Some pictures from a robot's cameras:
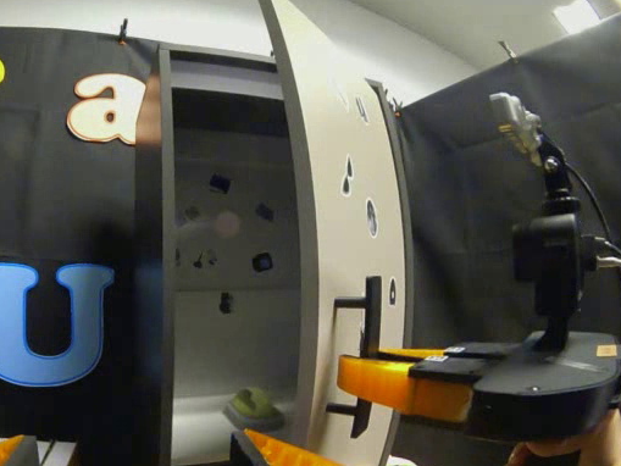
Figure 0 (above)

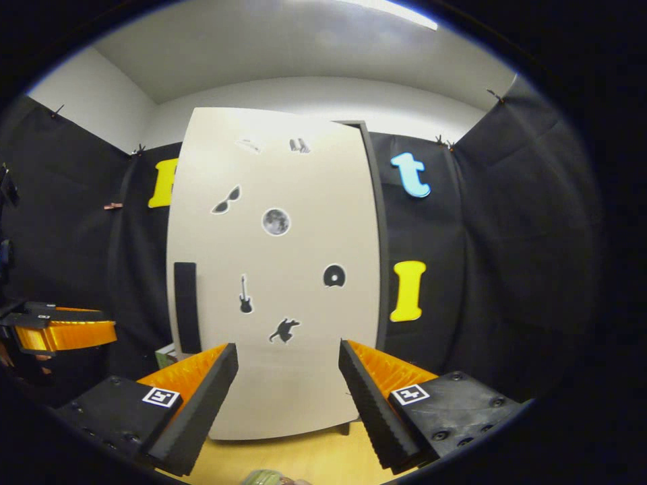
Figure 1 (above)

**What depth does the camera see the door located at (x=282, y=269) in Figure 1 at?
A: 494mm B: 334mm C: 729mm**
B

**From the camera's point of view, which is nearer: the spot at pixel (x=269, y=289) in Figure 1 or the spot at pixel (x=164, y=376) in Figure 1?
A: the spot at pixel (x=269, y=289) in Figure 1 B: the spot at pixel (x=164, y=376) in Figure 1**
B

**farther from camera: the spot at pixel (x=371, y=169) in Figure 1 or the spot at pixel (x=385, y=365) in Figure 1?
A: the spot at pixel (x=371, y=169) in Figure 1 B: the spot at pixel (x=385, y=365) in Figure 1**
A

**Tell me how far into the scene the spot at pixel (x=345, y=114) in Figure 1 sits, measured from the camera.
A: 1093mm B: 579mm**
A

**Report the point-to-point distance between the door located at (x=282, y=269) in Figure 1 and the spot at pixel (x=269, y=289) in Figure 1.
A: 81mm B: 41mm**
B

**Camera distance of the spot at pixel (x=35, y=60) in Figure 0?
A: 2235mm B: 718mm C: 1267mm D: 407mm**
B

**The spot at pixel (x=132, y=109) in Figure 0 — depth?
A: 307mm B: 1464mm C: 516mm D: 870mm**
D

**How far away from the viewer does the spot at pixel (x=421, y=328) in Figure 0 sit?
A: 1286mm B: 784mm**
A

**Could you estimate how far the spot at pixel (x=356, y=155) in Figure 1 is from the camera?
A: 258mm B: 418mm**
B

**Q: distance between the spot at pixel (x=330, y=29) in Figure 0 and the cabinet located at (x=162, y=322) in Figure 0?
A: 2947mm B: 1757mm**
B

